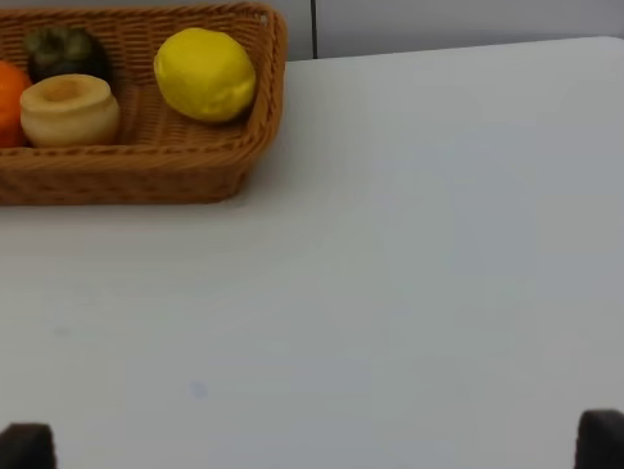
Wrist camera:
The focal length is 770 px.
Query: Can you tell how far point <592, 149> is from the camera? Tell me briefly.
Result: It's roughly 23.5 inches from the lens.
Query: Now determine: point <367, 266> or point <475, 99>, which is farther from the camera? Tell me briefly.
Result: point <475, 99>
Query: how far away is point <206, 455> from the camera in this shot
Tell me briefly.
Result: Estimated at 16.6 inches.
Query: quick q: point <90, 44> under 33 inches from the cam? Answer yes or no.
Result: Yes.
